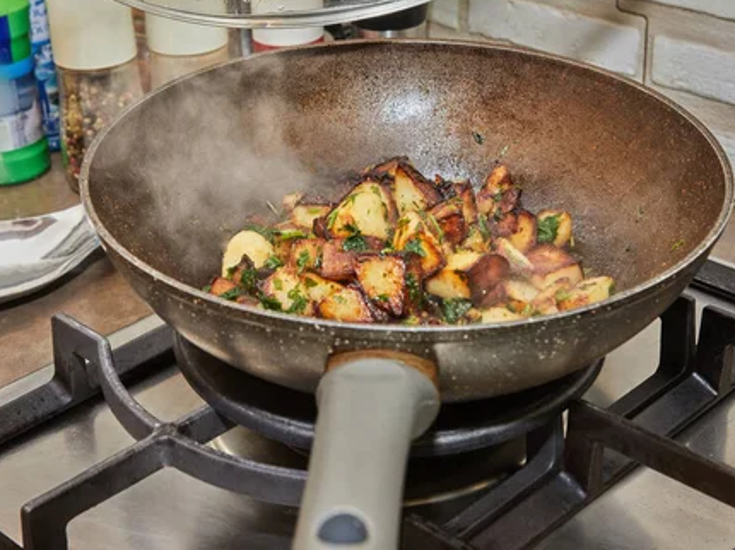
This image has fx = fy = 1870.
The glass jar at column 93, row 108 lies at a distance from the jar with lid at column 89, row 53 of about 0.05 m.
